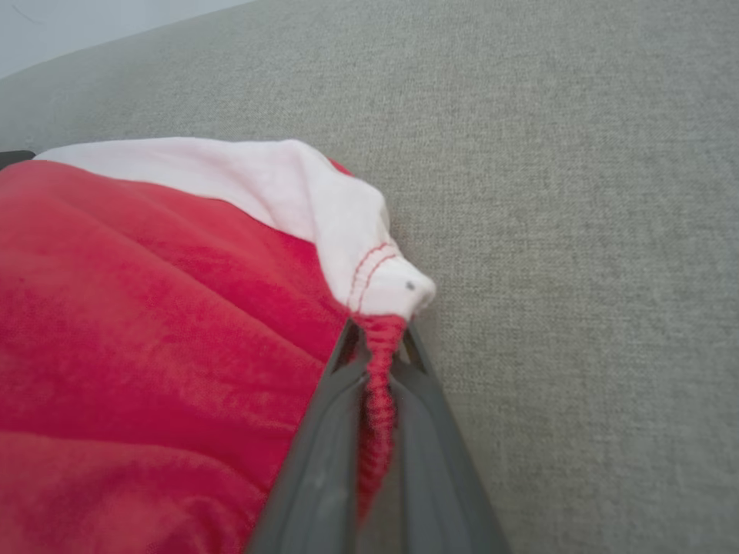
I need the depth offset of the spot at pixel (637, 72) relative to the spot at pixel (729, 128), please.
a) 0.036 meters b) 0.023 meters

b

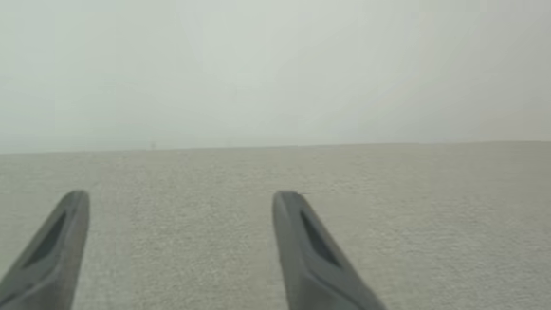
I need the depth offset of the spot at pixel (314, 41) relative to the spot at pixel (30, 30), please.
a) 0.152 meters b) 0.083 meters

a

